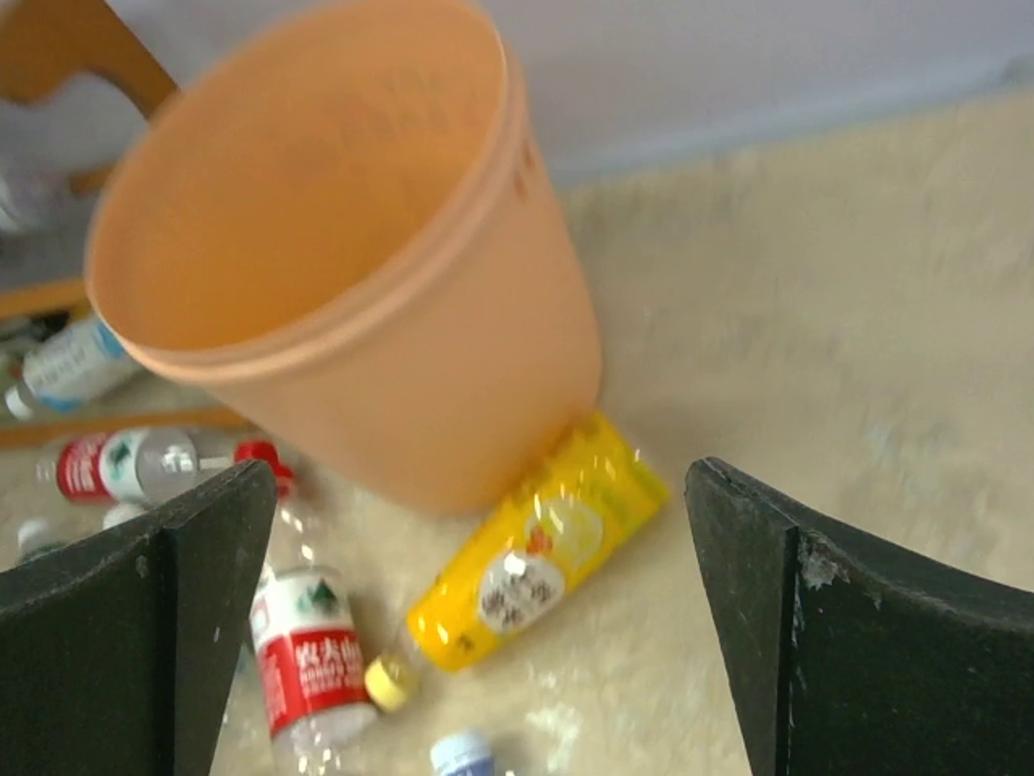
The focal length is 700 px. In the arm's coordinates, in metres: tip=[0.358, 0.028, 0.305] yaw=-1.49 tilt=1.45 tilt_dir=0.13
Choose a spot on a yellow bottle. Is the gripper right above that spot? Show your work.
Yellow bottle: at (595, 493)
Going straight down, the gripper lands at: (692, 682)
Offset right in the image ≈ -0.029 m
Offset up in the image ≈ 0.091 m
Image right, in the arm's axes = (cos(yaw), sin(yaw)) = (cos(-1.49), sin(-1.49)) = (0.081, -0.997)
Image up, in the arm's axes = (-sin(yaw), cos(yaw)) = (0.997, 0.081)
Move = offset right * image right + offset up * image up = -0.029 * (0.081, -0.997) + 0.091 * (0.997, 0.081) = (0.088, 0.036) m
Goal = tip + move = (0.358, 0.028) + (0.088, 0.036) = (0.446, 0.064) m
Length of the move = sqrt(0.088^2 + 0.036^2) = 0.095 m
Lined up (within 0.02 m)? 0.095 >= 0.02, so no
